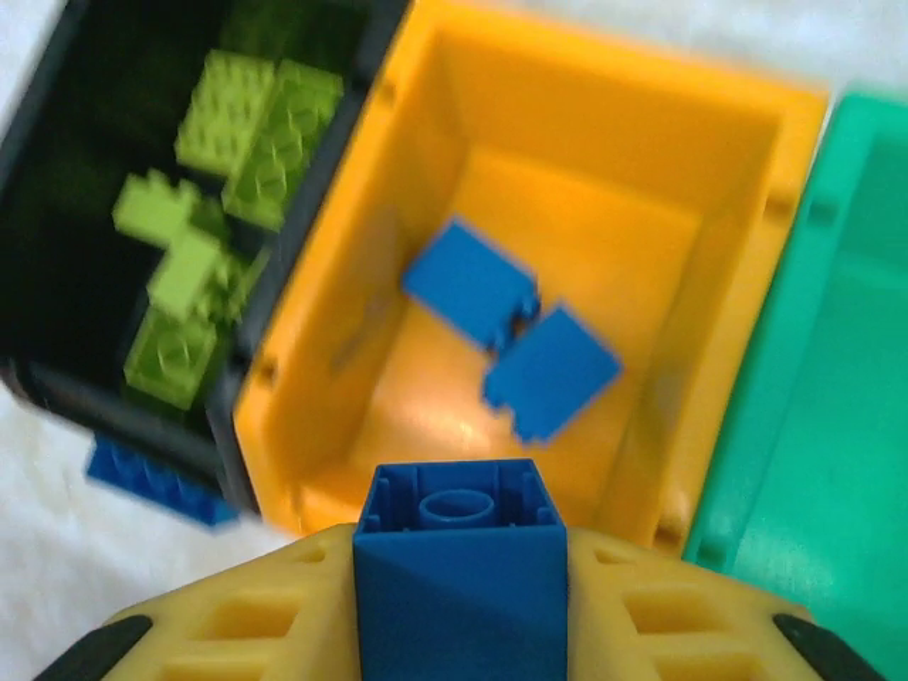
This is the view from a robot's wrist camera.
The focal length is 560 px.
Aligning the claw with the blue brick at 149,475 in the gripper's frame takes 12.2cm left and 7.1cm down.
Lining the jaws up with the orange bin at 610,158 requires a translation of 5.6cm right and 4.7cm up.
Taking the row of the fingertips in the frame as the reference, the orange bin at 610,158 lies above it.
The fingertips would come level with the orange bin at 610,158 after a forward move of 14.0cm.
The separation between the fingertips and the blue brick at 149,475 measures 17.8cm.
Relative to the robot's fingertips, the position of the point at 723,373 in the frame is higher.
